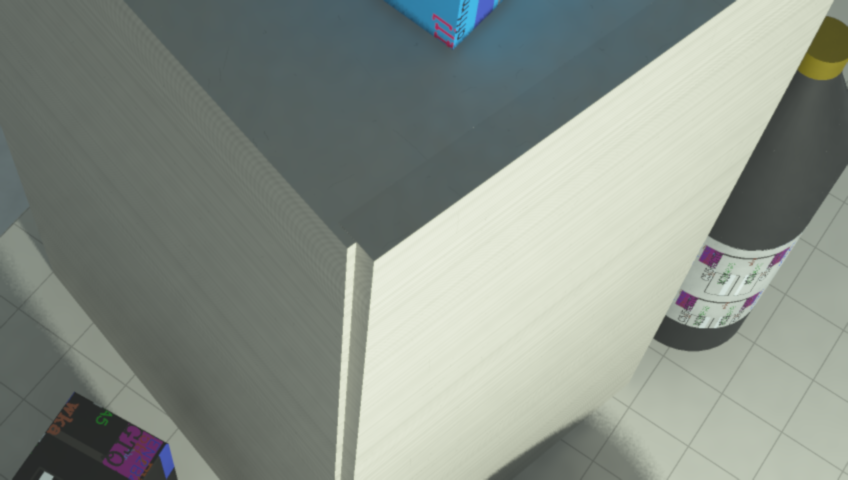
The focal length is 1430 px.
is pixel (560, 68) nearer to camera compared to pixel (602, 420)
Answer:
Yep
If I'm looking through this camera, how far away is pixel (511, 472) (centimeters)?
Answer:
Approximately 92.1 cm.
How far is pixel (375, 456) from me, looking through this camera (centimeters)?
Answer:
I'd estimate 63.8 cm.
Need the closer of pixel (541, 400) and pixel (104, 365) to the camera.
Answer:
Pixel (541, 400) is closer to the camera.
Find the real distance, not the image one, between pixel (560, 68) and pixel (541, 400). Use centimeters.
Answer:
About 35.6 cm apart.
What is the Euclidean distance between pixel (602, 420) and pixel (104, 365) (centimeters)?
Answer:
It comes to 33.8 cm.
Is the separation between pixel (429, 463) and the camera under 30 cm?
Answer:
Nope
